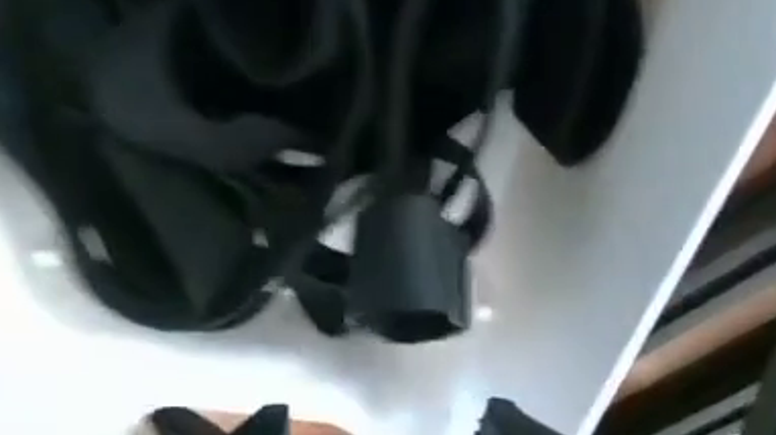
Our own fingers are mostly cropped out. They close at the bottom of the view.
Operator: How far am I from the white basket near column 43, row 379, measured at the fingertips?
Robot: 0.092 meters
